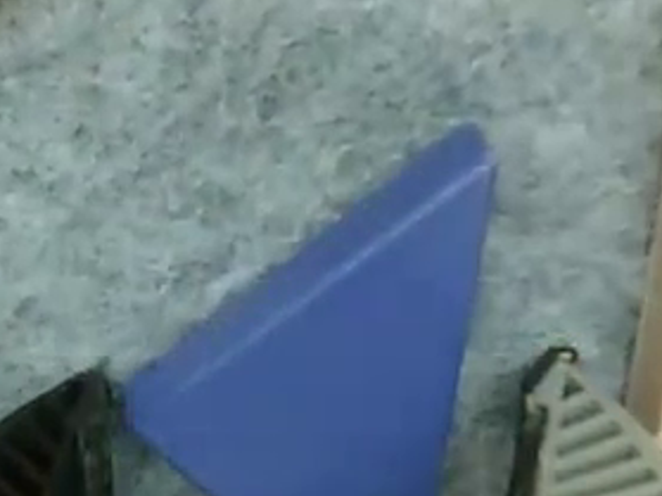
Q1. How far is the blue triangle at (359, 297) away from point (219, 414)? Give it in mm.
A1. ~20 mm

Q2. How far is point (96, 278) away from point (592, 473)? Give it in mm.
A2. ~52 mm

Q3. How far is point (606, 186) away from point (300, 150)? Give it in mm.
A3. ~31 mm

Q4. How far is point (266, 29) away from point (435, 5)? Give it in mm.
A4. ~16 mm

